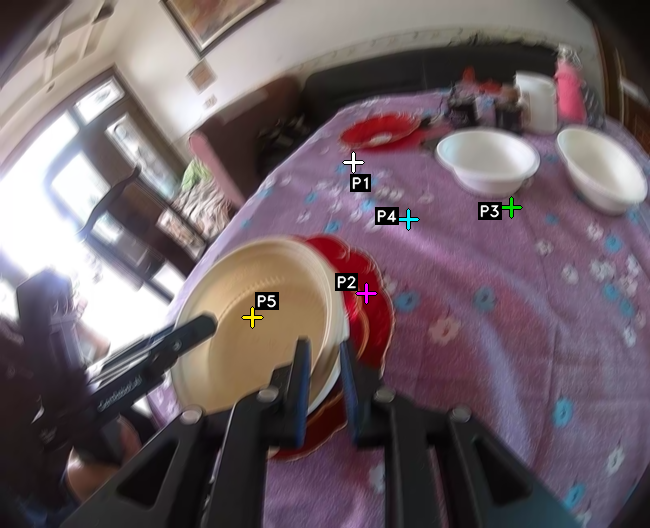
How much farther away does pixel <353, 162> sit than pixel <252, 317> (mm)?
Approximately 185 mm.

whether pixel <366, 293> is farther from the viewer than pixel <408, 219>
No.

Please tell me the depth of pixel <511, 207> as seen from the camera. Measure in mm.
Approximately 212 mm.

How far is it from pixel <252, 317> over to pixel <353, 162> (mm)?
Approximately 319 mm.

